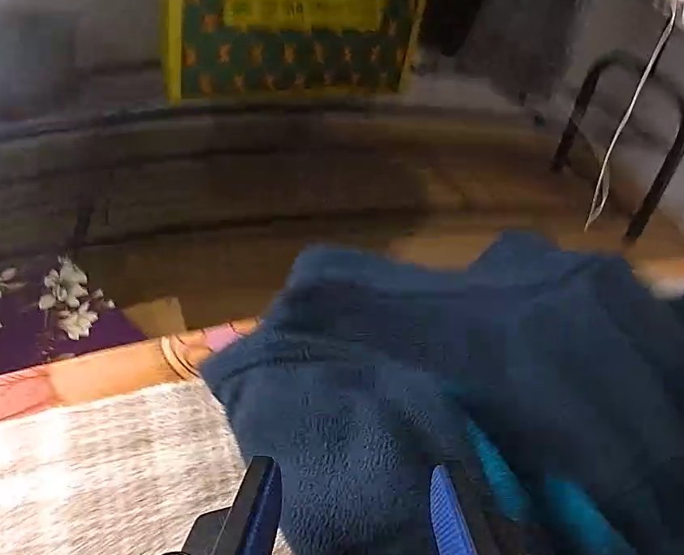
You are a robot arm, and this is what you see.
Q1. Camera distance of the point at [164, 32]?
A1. approximately 55.6cm

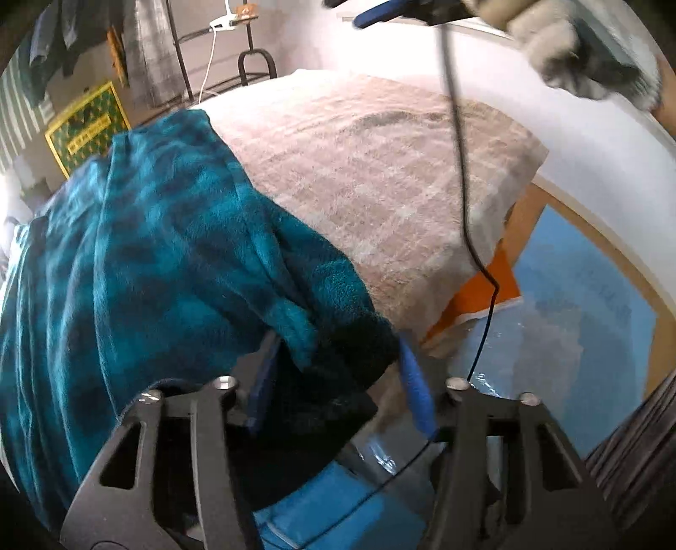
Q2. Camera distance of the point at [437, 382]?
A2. approximately 7.4cm

